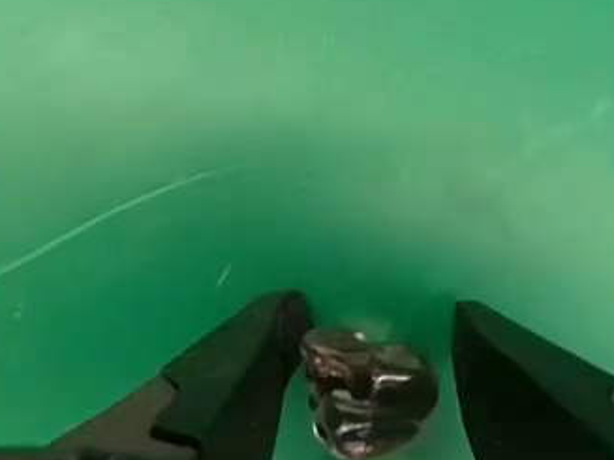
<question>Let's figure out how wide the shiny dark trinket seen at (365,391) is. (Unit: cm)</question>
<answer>2.0 centimetres.</answer>
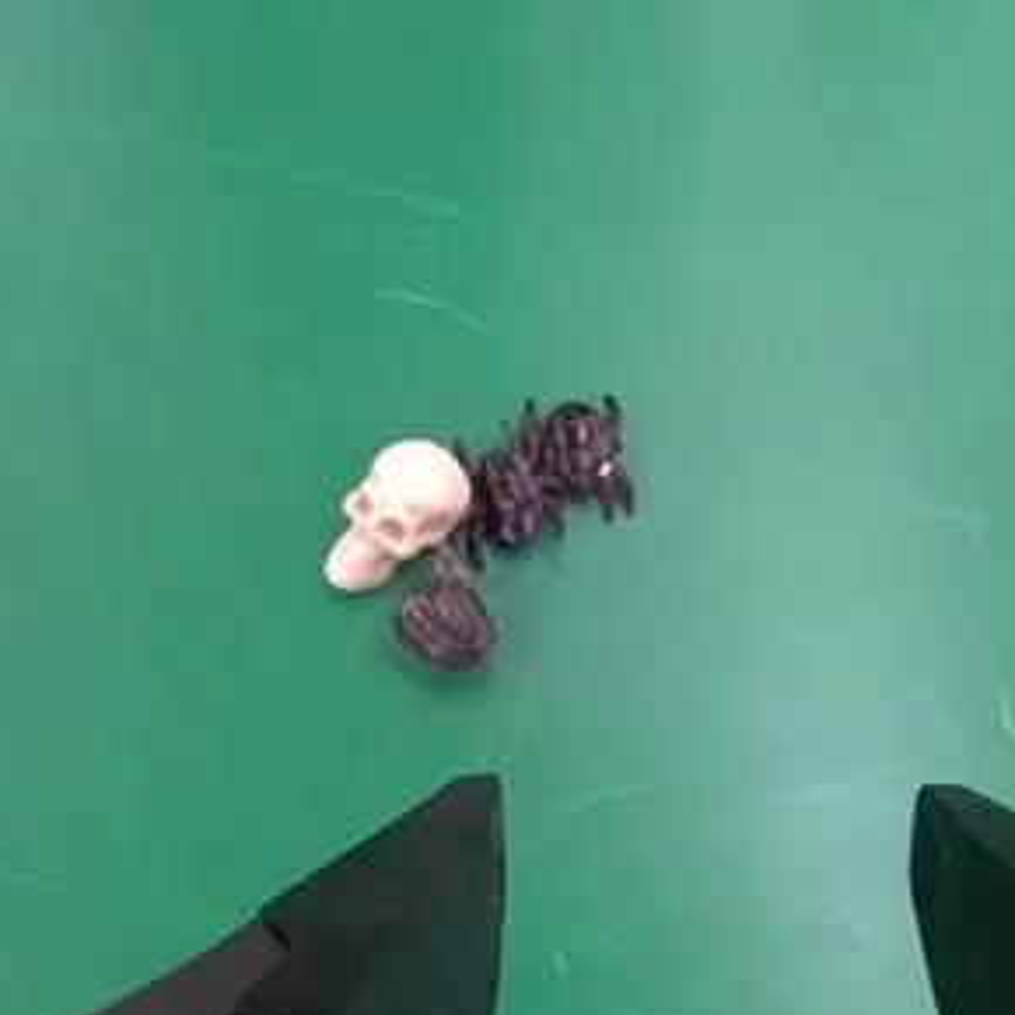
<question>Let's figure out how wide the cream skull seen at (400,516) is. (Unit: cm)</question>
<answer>1.9 centimetres.</answer>
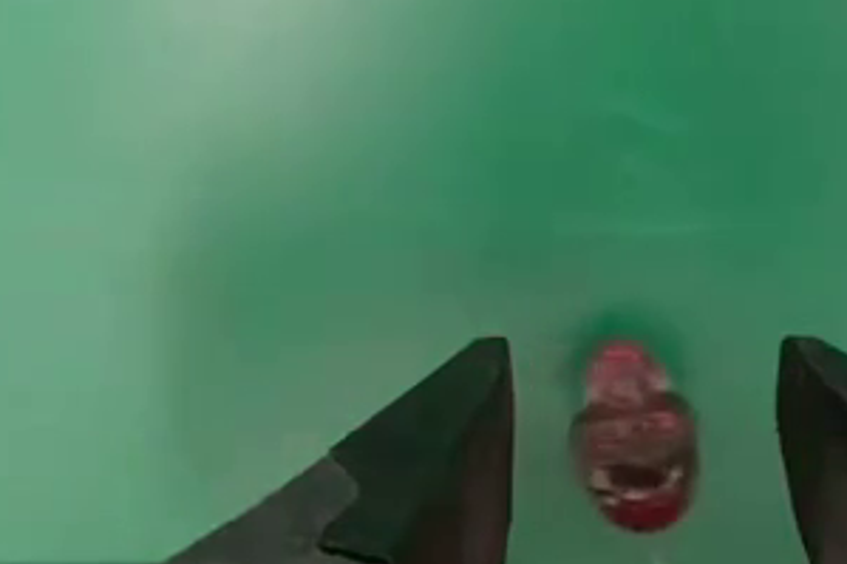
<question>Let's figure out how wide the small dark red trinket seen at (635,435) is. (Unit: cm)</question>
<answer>1.6 centimetres.</answer>
